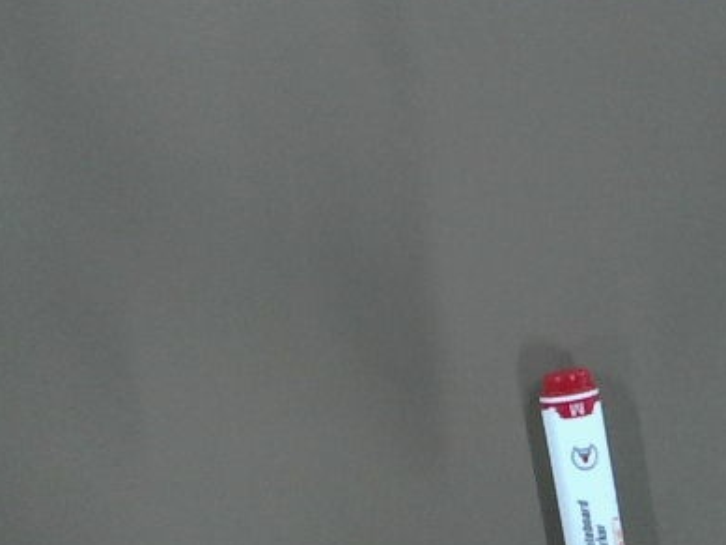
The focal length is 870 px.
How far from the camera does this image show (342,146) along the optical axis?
0.245 meters

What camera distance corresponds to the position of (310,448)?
0.245 meters

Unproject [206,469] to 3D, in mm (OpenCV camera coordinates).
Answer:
(-44, 56, 248)

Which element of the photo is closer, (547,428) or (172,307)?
(547,428)

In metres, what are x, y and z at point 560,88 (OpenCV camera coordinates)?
(0.055, -0.051, 0.238)

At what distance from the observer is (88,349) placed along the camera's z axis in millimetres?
254

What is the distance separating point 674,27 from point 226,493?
0.591 ft

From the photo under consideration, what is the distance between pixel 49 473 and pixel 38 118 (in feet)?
0.332

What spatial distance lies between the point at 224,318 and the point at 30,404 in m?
0.061

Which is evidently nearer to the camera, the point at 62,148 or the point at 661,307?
the point at 661,307

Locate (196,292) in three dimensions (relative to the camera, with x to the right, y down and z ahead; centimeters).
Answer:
(-4.7, 0.6, 25.0)

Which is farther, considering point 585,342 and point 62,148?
point 62,148

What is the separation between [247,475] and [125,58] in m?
0.123

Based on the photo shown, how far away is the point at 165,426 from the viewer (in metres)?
0.250

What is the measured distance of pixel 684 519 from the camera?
9.08 inches

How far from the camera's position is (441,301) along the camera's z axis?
9.48 inches

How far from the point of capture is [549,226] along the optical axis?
0.778ft

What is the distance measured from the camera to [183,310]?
0.821ft

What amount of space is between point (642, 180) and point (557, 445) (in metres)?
0.076

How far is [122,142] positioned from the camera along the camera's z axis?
0.254m

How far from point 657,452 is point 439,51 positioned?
127 mm
